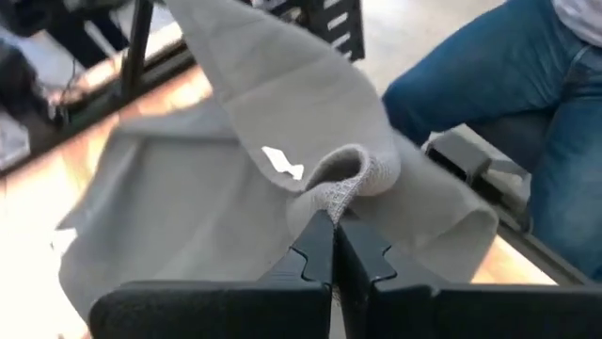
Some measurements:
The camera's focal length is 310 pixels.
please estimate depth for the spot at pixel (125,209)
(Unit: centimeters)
36.5 centimeters, roughly.

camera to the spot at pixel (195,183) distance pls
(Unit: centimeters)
Approximately 36.3 centimeters.

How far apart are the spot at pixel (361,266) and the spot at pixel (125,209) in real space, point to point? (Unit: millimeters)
About 376 millimeters.

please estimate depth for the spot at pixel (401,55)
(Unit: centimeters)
I'd estimate 165.0 centimeters.

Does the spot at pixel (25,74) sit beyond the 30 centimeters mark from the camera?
Yes

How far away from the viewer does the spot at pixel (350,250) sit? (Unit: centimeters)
Approximately 7.7 centimeters.

